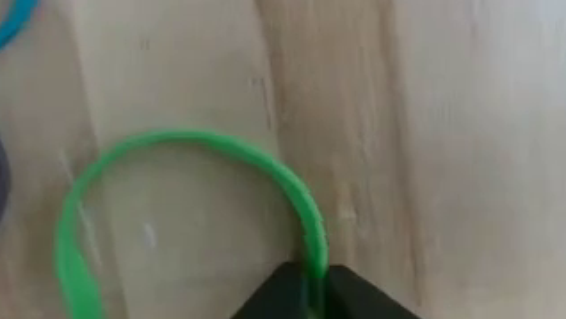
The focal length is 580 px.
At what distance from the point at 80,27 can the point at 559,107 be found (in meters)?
0.087

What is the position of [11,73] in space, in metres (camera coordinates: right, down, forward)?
(-0.045, -0.014, 0.096)

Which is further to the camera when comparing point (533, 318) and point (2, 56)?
point (533, 318)

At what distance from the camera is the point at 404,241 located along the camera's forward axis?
0.110m

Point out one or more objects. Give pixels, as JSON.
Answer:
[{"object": "green rubber band", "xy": [193, 264]}]

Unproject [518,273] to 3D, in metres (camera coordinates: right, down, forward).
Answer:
(0.046, 0.023, 0.114)

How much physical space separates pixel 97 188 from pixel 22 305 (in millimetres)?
26

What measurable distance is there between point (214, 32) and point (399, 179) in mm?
42

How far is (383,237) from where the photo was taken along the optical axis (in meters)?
0.109

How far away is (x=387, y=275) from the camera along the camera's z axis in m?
0.111

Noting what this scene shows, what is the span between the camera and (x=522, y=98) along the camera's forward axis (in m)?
0.109

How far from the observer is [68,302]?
0.100 m

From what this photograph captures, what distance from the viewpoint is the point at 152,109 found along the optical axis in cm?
10.0

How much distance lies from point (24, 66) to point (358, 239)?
6.6 cm

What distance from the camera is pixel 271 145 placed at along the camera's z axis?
0.341 feet

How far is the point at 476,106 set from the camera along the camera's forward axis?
108mm
